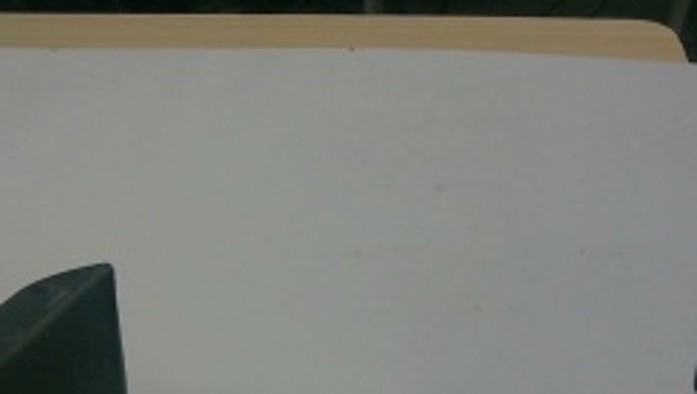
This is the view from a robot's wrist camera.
What distance separates point <126, 55> from the camera?
Answer: Depth: 389 millimetres.
quick q: point <514, 299> under 430 millimetres from the cam?
Answer: yes
Can you tell me whether point <222, 32> or point <83, 148> is closer to the camera?
Answer: Point <83, 148> is in front.
How far does the camera sit from point <182, 225>?
Answer: Maybe 263 millimetres.
farther from camera: point <417, 287> than point <650, 18>?
Answer: no
Point <514, 299> and point <650, 18>: distance?
Answer: About 1664 millimetres apart.
